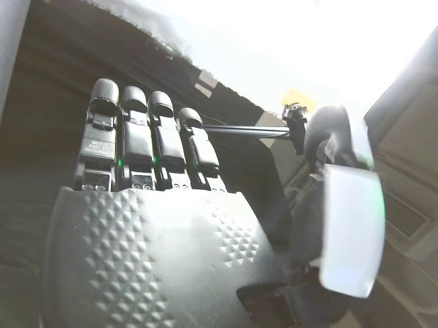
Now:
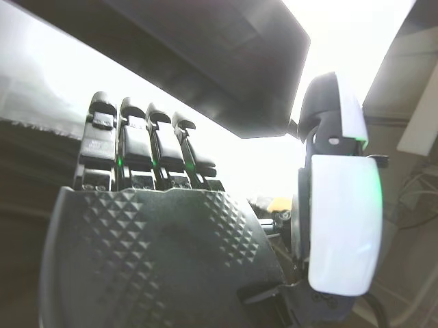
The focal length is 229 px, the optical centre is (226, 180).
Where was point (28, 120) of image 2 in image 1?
[96, 3]
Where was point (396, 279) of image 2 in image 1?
out of view
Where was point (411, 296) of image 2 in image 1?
out of view
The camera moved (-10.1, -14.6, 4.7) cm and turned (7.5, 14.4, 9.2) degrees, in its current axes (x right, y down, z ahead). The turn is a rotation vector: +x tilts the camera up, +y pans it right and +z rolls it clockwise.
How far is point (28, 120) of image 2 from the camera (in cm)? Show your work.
In image 1: (96, 3)
Lens distortion: too large to triangulate
Estimated depth ≈ 33.1 cm
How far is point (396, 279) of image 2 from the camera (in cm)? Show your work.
In image 1: out of view, so can't triangulate
Estimated depth ≈ 151.4 cm
